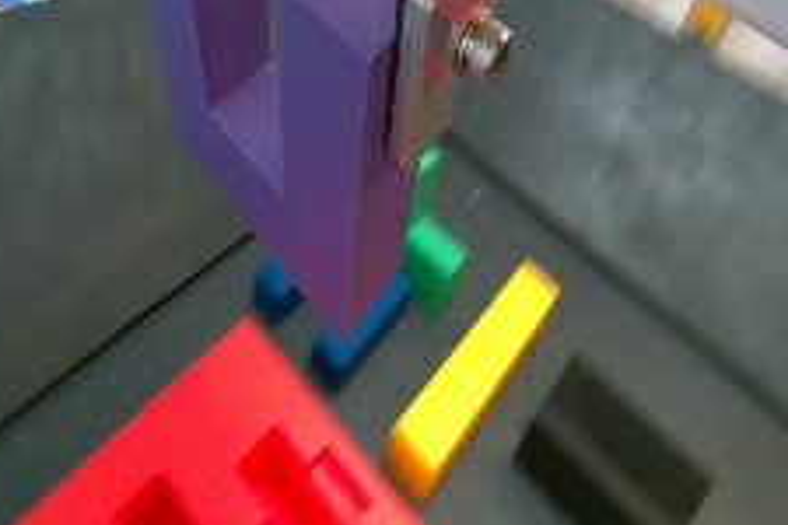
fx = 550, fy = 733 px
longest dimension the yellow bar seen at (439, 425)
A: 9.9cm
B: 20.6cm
B

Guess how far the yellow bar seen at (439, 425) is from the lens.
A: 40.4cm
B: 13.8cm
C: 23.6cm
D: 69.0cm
A

